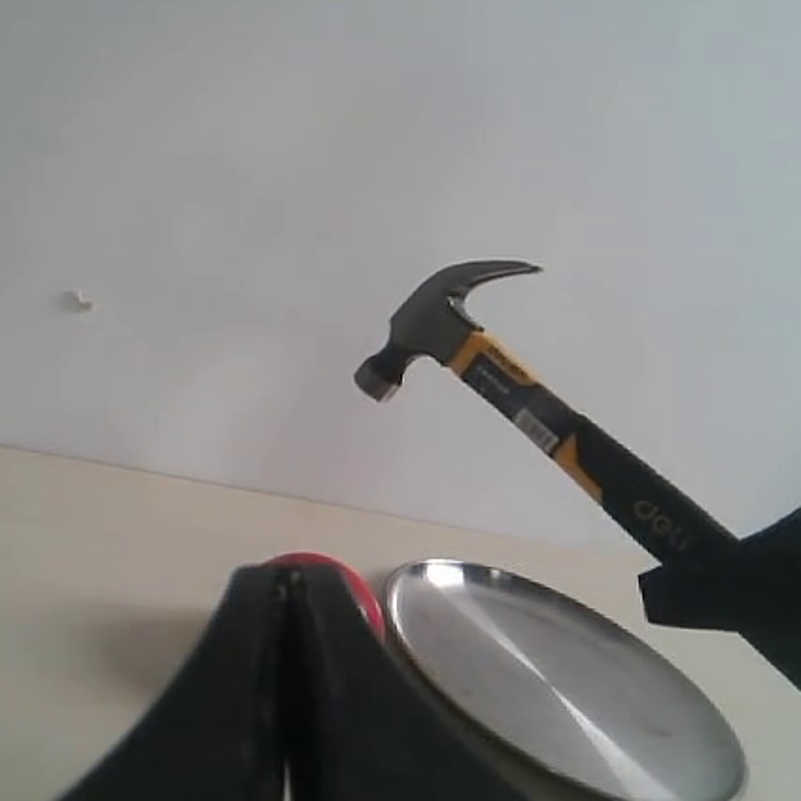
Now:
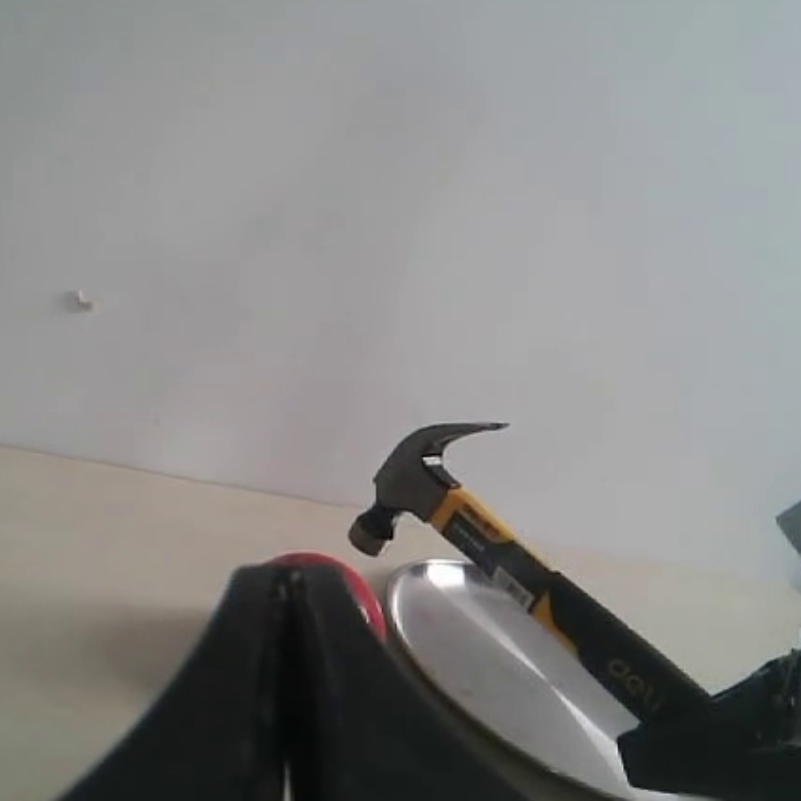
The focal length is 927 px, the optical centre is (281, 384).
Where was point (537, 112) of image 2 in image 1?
[537, 112]
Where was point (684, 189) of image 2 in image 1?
[684, 190]
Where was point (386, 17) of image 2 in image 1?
[385, 18]
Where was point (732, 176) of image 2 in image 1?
[731, 176]
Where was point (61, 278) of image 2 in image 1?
[61, 279]
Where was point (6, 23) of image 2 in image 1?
[6, 24]
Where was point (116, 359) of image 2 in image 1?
[116, 360]
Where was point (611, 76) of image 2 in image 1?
[610, 76]
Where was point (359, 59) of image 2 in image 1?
[359, 60]
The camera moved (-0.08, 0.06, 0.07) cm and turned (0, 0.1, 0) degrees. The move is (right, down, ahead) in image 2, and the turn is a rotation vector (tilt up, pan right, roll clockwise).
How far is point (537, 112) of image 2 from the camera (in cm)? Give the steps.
Match in image 1: (537, 112)
Lens distortion: small
With the camera's turn undone = (537, 112) rotated by (0, -0.1, 0) degrees = (535, 112)
Disparity in x = 535 - 537 = -2 px, too small to triangulate
Estimated depth ≈ 69.9 cm
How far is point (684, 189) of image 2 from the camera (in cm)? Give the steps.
Match in image 1: (684, 190)
Lens distortion: small
With the camera's turn undone = (684, 190) rotated by (0, -0.1, 0) degrees = (682, 190)
Disparity in x = 682 - 684 = -2 px, too small to triangulate
Estimated depth ≈ 76.3 cm
